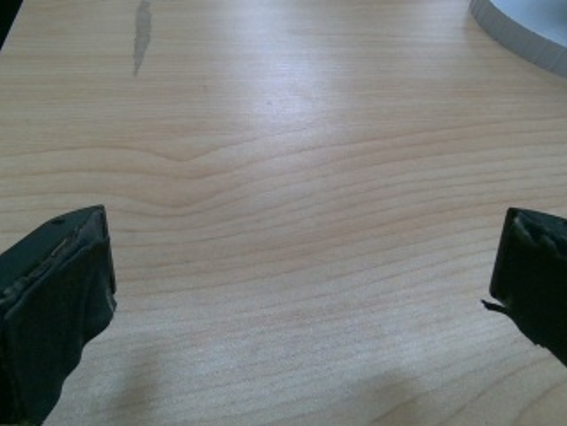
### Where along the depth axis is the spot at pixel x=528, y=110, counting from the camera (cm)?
Somewhere near 21.0 centimeters.

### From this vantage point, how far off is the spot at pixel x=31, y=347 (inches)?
Looks like 2.3 inches.

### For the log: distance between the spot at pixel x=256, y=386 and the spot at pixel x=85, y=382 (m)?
Straight line: 0.046 meters.

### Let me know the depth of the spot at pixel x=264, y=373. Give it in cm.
Maybe 10.9 centimeters.

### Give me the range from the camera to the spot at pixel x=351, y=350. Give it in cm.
Somewhere near 11.7 centimeters.

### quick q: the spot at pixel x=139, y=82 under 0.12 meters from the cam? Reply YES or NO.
NO

